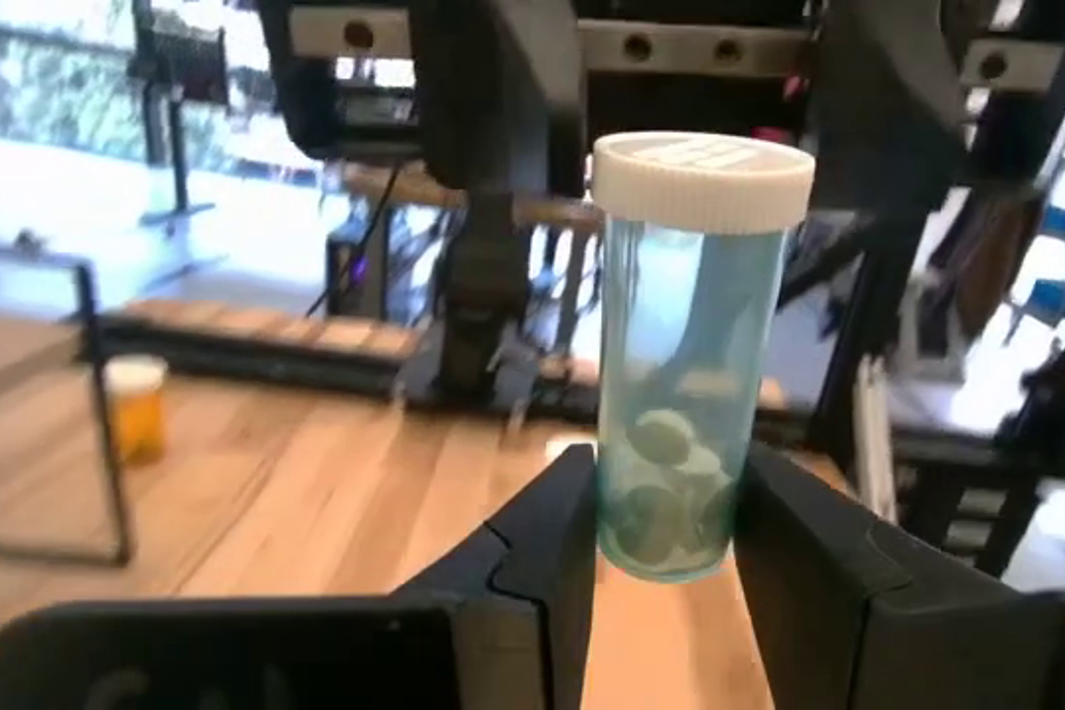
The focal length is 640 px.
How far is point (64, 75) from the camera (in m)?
3.547
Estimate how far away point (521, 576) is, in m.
0.063
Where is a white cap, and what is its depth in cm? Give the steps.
Position in the image: (709, 184)
Opposite edges: (591, 171), (809, 193)
Apparent size = sqrt((809 - 591)^2 + (193 - 171)^2) = 219 px
True size: about 2.6 cm
Distance from the camera = focal length * true size / apparent size = 640 * 2.6 / 219 = 7.6 cm
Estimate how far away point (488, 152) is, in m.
0.128
